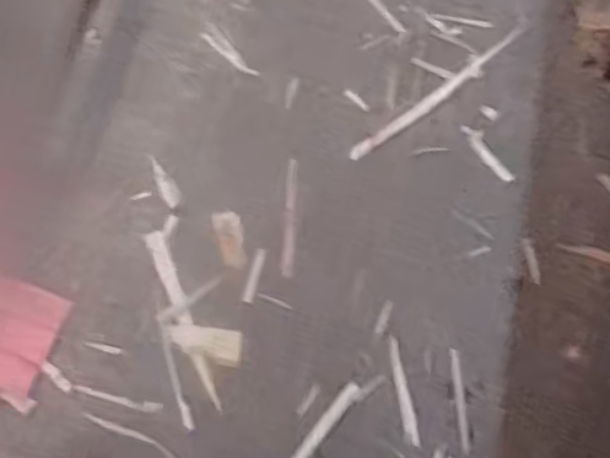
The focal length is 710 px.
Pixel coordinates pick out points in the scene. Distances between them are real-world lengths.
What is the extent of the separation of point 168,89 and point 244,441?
2.883 ft

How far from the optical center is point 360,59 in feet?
5.93

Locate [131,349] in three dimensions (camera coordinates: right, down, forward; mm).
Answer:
(-385, 268, 1575)

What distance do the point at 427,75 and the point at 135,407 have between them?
41.51 inches

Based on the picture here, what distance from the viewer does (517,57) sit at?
176.2cm

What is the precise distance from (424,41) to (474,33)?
22.0cm

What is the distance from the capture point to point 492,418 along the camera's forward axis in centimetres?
150.9

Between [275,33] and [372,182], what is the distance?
1.649ft

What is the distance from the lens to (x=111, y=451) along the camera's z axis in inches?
60.22

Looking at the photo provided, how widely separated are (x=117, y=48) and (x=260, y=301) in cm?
76.8

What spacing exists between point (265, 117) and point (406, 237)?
46.0cm

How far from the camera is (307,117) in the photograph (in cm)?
175.5

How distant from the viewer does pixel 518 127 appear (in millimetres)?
1722

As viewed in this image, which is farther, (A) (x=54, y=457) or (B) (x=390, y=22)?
(B) (x=390, y=22)

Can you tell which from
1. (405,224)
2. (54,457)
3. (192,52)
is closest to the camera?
(54,457)

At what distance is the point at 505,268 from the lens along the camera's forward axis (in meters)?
1.62

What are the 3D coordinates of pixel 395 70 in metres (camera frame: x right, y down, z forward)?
(0.226, -0.394, 1.777)

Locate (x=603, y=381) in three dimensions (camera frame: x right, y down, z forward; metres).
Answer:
(0.601, 0.307, 1.452)

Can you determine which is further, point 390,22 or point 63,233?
point 390,22

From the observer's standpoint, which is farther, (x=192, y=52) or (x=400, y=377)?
(x=192, y=52)

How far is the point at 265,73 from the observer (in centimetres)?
181.0

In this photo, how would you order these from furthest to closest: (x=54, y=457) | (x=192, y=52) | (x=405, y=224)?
1. (x=192, y=52)
2. (x=405, y=224)
3. (x=54, y=457)

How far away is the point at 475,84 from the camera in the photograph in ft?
5.77
